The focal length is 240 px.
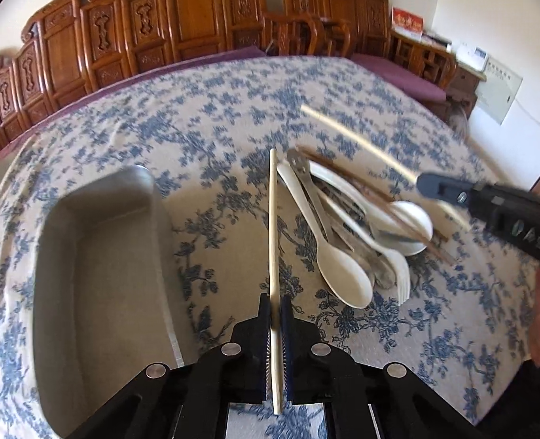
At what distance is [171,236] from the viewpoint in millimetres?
206

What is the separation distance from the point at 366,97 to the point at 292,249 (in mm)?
392

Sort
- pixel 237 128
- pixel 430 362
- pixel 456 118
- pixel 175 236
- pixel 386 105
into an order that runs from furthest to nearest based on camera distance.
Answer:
1. pixel 456 118
2. pixel 386 105
3. pixel 237 128
4. pixel 175 236
5. pixel 430 362

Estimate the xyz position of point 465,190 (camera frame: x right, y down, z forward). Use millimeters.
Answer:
(122, -21, 116)

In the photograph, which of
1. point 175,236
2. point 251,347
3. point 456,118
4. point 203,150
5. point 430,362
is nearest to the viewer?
point 251,347

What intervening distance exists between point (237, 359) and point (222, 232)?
5.86 inches

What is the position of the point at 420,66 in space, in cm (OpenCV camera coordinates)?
(82.7, -88.8, 97.5)

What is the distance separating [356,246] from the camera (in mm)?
204

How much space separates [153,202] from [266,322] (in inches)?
4.93

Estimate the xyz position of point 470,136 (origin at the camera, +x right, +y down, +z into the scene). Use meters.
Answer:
(1.448, -0.655, 1.256)

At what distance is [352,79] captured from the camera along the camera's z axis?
0.488 m

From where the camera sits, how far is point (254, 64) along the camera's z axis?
0.529 meters

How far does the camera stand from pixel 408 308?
0.171 metres

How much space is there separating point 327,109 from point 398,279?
0.299 metres

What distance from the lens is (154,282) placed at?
18.1 centimetres

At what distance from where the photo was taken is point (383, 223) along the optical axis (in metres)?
0.208

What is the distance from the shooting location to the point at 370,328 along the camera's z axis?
0.534ft

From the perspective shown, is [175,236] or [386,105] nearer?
[175,236]

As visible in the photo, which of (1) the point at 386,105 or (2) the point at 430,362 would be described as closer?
(2) the point at 430,362

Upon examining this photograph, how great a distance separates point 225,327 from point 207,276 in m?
0.045

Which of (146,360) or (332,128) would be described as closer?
(146,360)

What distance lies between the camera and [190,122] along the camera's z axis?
13.22 inches

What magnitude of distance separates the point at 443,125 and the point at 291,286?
1.586 feet
